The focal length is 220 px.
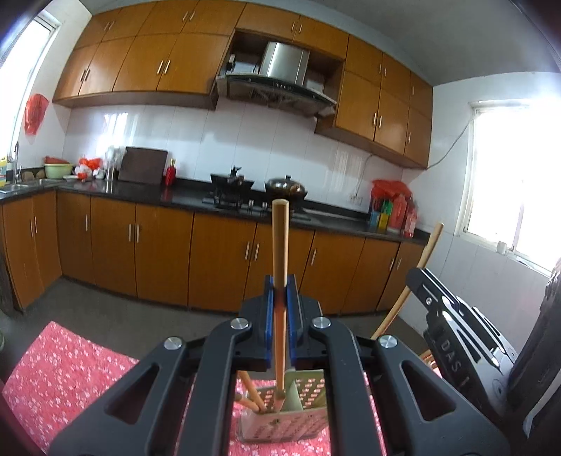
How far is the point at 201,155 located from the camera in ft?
5.222

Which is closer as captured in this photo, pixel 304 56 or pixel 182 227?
pixel 182 227

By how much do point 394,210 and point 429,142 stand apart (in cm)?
83.8

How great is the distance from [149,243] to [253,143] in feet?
3.641

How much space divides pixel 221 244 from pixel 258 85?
1.047m

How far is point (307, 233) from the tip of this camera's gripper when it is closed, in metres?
1.234

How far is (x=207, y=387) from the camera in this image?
0.154 ft

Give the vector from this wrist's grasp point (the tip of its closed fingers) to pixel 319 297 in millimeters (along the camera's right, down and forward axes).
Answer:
(295, 471, 1382)

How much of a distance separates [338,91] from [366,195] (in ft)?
3.453

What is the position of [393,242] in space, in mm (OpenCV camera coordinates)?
(905, 106, 1542)

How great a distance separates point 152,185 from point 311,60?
166.3cm

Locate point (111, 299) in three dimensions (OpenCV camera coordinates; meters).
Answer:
(-1.186, 0.494, 1.115)

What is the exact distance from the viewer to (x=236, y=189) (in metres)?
1.368

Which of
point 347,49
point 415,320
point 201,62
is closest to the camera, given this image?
point 201,62

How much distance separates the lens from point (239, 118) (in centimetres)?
158.5

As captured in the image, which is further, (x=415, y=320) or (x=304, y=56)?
(x=415, y=320)

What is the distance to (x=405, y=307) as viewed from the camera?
1.749 meters

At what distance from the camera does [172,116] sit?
1.449 metres

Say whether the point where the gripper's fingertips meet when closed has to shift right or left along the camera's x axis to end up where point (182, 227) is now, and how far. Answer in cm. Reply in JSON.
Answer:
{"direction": "left", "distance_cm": 56.6}

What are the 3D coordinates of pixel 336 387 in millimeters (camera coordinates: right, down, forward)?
(16, 45, 48)

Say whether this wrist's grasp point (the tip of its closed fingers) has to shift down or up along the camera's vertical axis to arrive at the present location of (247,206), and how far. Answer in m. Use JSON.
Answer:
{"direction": "up", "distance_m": 0.183}

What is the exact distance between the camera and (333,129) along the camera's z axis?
150.8cm

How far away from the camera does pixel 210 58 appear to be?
42.68 inches

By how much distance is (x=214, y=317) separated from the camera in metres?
1.353

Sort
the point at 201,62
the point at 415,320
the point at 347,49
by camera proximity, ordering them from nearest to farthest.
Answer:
the point at 201,62 → the point at 347,49 → the point at 415,320

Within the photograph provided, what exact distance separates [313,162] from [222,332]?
1.878m

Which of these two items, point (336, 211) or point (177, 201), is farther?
point (336, 211)
